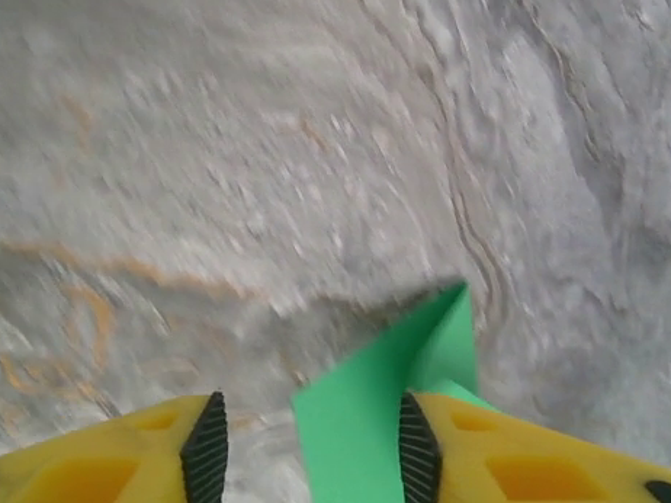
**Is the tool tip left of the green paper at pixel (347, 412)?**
yes

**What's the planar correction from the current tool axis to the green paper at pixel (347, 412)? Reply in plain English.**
To center the green paper at pixel (347, 412) on the tool axis, the gripper moves 1.2 cm right and 7.0 cm down.

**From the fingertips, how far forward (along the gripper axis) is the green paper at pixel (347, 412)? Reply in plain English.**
The gripper's remaining advance to be level with the green paper at pixel (347, 412) is 7.3 cm.

